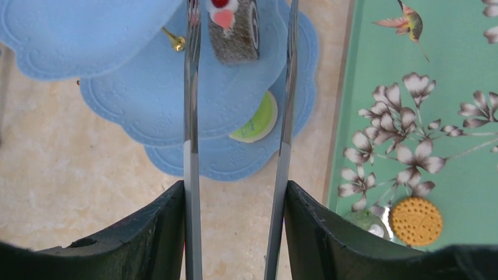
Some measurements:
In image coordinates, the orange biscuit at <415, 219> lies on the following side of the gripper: right.
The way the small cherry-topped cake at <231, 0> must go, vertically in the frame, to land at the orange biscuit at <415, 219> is down.
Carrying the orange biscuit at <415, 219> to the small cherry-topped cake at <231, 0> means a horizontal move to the left in the frame.
